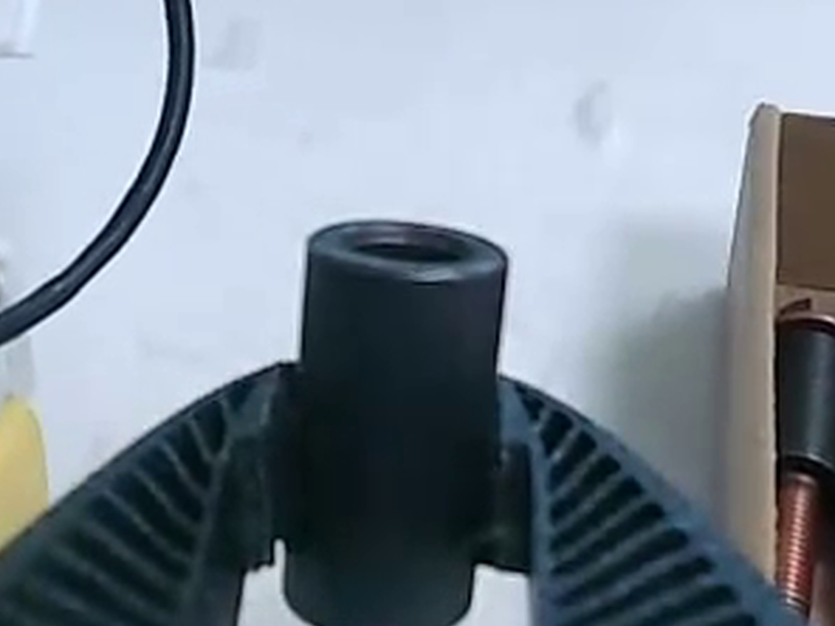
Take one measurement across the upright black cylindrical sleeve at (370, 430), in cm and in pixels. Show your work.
Physical span ≈ 2.1 cm
Opposite edges: (292, 425), (500, 440)
Span in the image = √((500 − 292)² + (440 − 425)²) = 209 px
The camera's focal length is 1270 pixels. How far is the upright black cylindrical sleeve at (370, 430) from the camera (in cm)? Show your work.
Depth = focal length × physical span ÷ span in the image = 1270 × 2.1 ÷ 209 = 12.8 cm
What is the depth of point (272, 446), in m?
0.12
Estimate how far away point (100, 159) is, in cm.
34.3
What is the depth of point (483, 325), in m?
0.12
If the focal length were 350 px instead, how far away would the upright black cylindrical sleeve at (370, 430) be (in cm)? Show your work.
Depth = focal length × physical span ÷ span in the image = 350 × 2.1 ÷ 209 = 3.5 cm
